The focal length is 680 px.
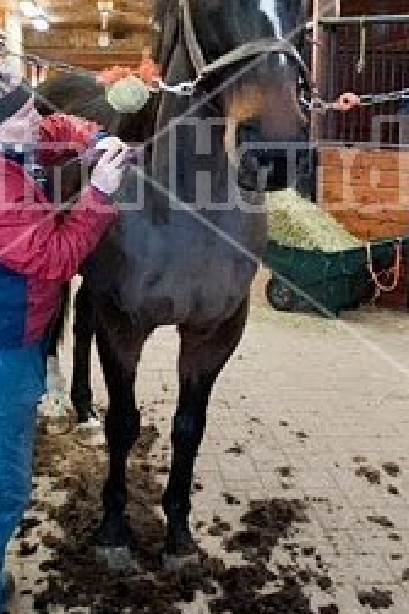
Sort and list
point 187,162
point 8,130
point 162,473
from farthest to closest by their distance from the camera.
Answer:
point 162,473 → point 187,162 → point 8,130

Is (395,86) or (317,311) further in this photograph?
(395,86)

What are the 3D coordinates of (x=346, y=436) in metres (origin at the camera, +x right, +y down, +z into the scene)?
(0.57, 0.50, 3.09)

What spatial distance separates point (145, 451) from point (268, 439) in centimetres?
53

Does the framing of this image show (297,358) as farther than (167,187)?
Yes

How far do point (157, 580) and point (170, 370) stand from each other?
172cm

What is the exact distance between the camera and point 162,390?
346 centimetres

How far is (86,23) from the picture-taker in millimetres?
12764

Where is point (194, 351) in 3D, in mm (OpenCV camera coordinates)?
(-37, 115, 2083)

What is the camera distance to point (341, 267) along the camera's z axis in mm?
4578

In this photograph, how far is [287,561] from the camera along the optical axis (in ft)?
7.40

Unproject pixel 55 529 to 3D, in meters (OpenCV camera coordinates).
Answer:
(-0.48, 0.67, 2.27)

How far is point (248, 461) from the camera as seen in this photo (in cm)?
283

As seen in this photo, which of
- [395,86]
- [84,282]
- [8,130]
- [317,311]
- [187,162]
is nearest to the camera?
[8,130]

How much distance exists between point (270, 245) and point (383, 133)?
132cm

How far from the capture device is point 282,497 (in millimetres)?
2587

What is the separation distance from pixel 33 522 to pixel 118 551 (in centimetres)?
35

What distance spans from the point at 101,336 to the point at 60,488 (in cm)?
78

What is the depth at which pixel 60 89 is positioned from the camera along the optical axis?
10.6ft

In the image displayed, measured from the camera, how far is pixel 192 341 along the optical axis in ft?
6.84

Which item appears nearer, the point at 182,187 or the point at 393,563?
the point at 182,187

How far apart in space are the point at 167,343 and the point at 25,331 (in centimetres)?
269

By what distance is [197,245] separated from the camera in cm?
184
